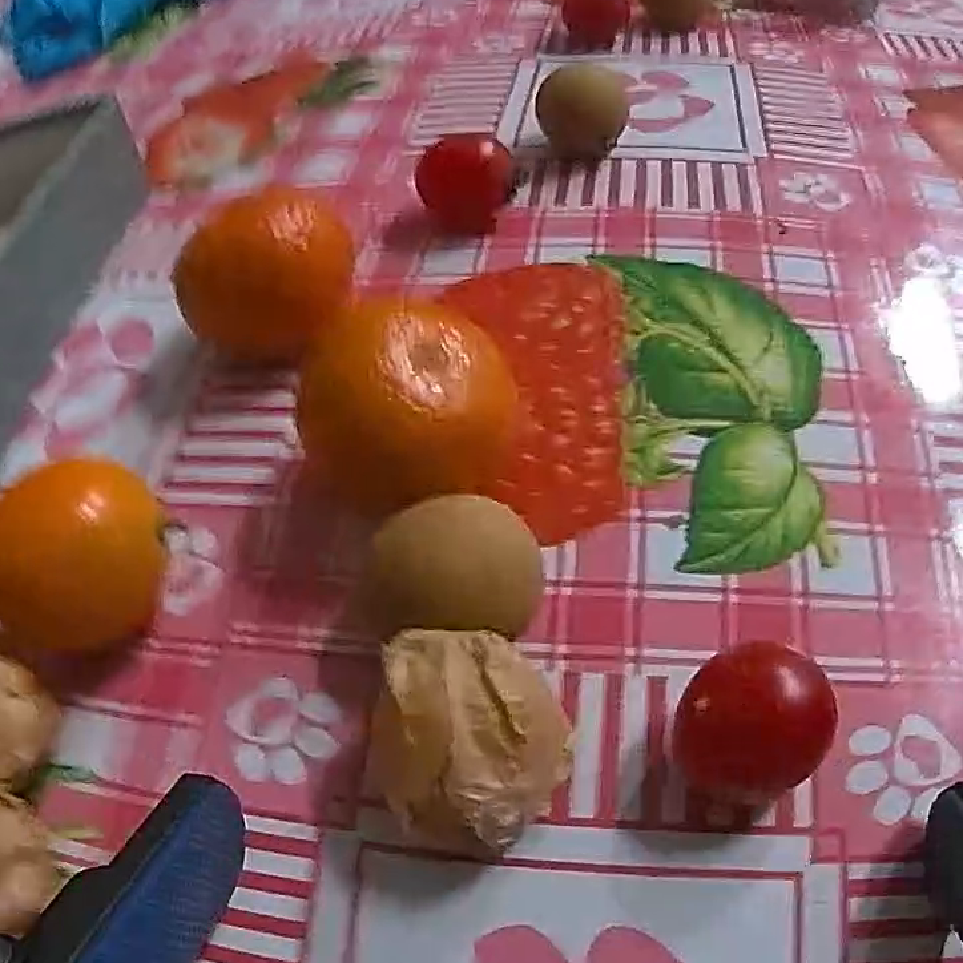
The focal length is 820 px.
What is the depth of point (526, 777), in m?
0.098
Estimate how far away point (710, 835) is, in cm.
11.2
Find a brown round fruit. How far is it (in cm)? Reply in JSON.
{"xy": [583, 101], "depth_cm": 18.9}
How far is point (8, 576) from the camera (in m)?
0.108
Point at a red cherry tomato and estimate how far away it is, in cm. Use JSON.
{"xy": [597, 12], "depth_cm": 23.5}
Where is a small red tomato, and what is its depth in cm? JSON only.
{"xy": [753, 732], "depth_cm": 10.0}
